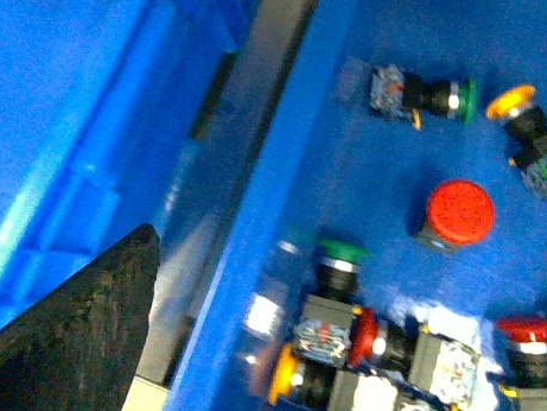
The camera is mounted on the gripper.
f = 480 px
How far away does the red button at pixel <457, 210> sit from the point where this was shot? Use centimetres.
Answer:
About 26.2 cm.
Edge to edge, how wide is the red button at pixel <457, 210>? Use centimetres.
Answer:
3.6 cm
